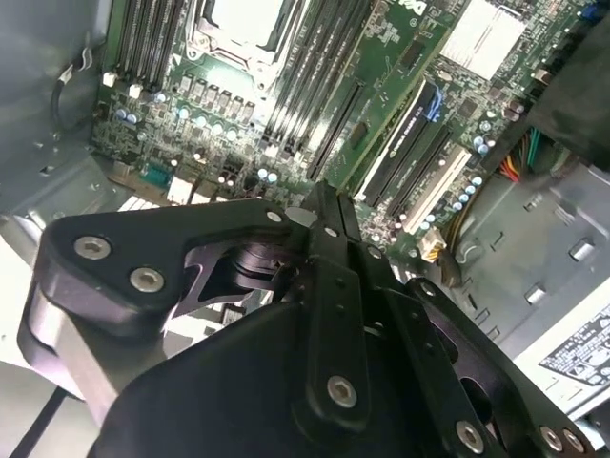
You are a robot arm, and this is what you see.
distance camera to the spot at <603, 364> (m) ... 0.230
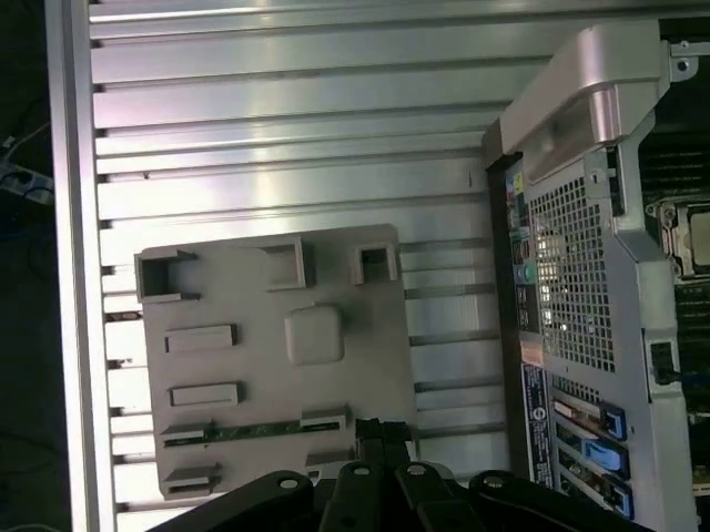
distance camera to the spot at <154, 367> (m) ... 0.361
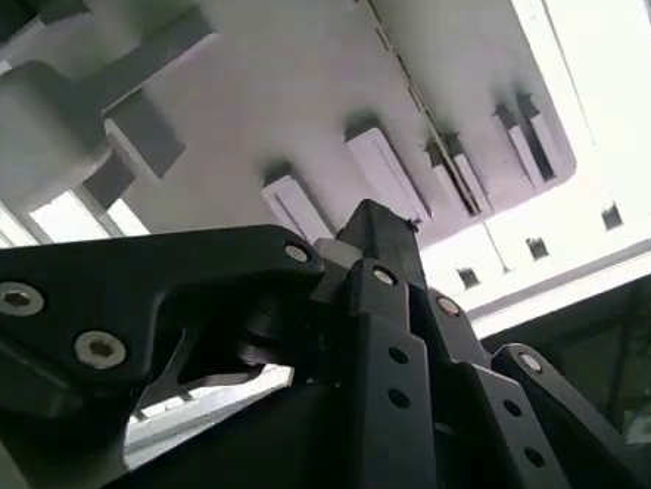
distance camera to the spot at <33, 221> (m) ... 0.324
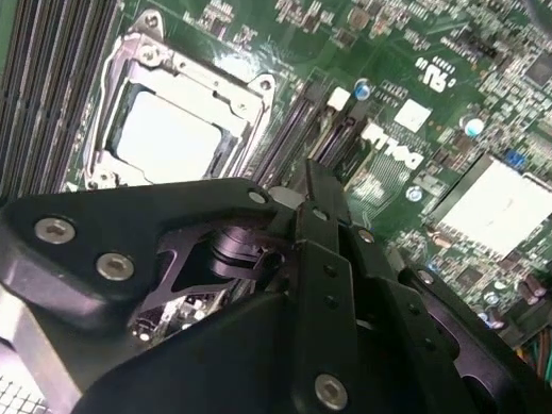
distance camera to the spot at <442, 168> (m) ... 0.208
